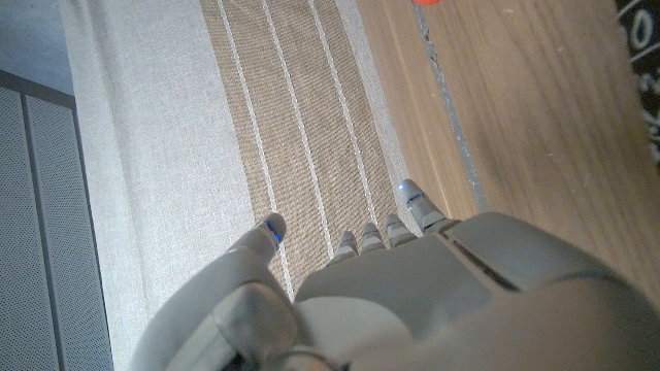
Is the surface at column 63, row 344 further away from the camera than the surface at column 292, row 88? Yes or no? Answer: yes
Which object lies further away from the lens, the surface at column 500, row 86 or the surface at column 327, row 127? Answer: surface at column 327, row 127
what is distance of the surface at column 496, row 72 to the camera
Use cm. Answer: 16.4
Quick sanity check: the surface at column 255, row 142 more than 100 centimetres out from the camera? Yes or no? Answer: no
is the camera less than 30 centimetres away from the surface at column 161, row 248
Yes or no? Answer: no
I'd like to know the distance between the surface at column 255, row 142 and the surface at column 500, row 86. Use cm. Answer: 50.5
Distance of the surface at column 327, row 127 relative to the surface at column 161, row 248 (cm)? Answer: 50.7
